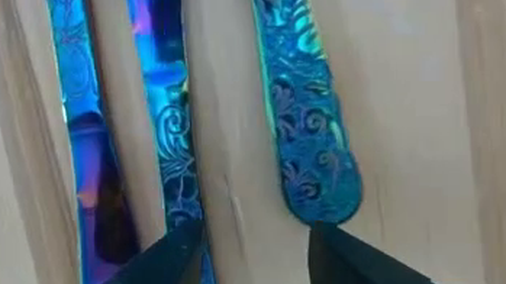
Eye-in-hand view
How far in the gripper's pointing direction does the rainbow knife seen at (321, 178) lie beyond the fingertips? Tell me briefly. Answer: 1.0 cm or so.
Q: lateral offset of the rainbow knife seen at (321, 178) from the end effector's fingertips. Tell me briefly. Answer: Should be 1.6 cm to the right.
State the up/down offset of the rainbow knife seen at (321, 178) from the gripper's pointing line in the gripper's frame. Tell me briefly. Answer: It's 1.2 cm up.
